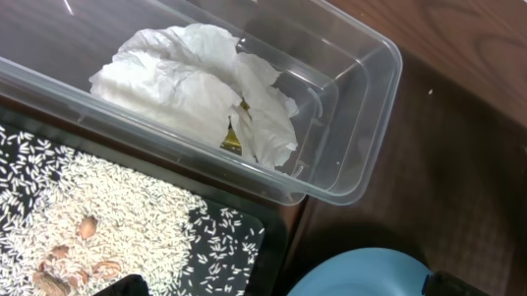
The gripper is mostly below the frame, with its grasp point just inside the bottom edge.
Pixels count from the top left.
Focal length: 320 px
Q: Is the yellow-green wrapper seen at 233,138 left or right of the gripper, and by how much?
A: 39 millimeters left.
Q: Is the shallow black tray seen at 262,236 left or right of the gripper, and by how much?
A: 21 millimeters left.
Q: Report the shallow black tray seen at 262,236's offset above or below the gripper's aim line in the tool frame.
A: 109 millimeters down.
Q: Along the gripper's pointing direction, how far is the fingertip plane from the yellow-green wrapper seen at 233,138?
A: 165 millimeters.
